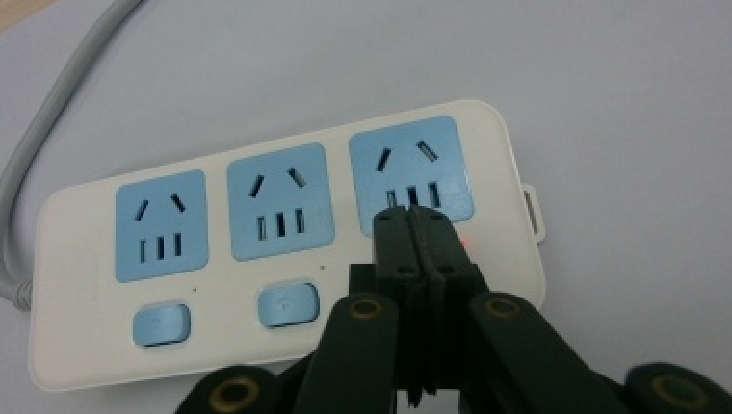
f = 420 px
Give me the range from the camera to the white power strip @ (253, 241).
133mm.
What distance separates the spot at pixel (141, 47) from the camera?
202mm.
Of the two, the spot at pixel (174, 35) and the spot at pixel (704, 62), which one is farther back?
The spot at pixel (174, 35).
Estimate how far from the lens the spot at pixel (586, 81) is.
156mm.
